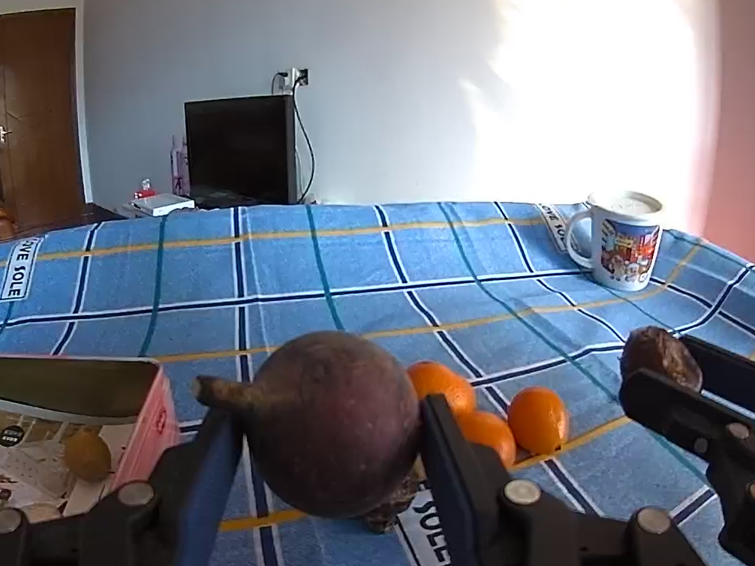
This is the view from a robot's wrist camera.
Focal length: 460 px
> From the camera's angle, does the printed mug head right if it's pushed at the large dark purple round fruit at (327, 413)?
no
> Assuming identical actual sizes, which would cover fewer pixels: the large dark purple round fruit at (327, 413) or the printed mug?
the printed mug
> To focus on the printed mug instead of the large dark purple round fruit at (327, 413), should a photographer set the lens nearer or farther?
farther
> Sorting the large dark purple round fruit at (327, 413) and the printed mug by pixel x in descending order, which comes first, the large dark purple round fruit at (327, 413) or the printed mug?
the printed mug
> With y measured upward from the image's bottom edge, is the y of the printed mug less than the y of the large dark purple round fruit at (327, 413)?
no
